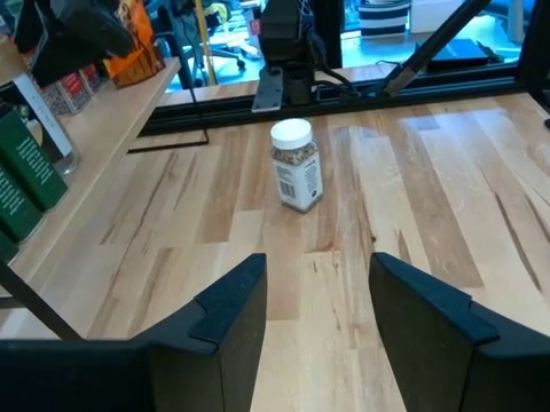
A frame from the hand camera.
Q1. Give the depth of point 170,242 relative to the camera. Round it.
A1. 0.47 meters.

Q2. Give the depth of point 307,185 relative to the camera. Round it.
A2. 0.43 meters.

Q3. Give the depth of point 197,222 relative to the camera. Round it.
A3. 0.48 meters.

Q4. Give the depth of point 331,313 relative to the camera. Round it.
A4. 0.35 meters.

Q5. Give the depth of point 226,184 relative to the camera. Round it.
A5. 0.54 meters.

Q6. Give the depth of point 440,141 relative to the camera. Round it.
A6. 0.53 meters.

